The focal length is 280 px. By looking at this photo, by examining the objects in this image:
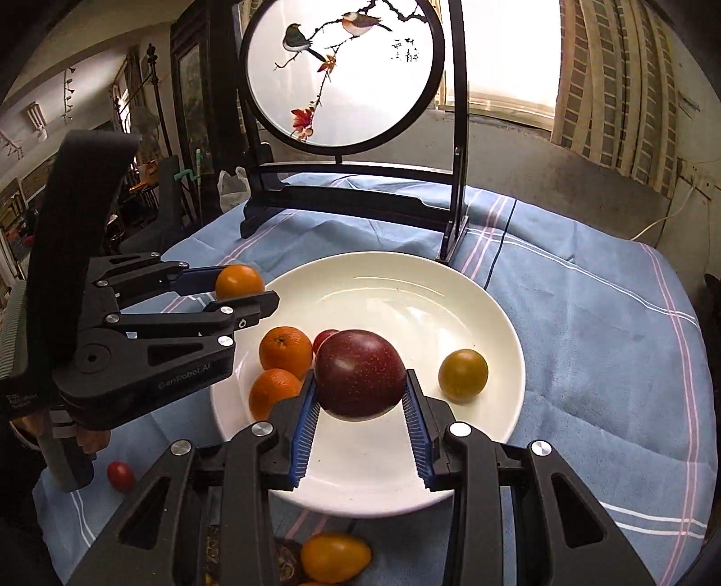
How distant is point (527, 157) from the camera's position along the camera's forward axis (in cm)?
71.5

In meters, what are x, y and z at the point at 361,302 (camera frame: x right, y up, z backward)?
(-0.001, 0.005, -0.286)

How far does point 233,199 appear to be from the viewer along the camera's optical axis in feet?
3.618

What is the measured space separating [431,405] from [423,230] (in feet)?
1.128

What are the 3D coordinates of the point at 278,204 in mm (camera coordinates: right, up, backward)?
(-150, 183, -458)

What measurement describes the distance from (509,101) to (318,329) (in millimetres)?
965

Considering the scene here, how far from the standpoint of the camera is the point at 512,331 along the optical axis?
0.207 meters

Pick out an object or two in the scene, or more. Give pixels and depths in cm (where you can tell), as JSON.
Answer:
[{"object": "yellow-green fruit", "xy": [463, 375], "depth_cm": 18.3}, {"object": "plate", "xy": [392, 280], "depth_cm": 29.3}, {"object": "round bird-painted screen", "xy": [343, 72], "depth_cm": 25.6}, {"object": "blue striped tablecloth", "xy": [586, 316], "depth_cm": 24.6}, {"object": "small red tomato", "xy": [324, 336]}, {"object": "plum", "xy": [359, 374], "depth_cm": 9.9}]

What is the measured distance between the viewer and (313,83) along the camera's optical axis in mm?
278

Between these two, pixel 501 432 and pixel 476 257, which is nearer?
pixel 501 432

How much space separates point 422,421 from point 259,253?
0.368 m

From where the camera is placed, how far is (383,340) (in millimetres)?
111

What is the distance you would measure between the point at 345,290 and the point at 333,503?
211mm

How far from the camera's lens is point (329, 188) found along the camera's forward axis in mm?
394

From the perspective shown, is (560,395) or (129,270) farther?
(560,395)

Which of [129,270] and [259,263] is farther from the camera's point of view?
[259,263]

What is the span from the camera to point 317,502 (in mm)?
131

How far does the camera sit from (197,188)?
141.3cm
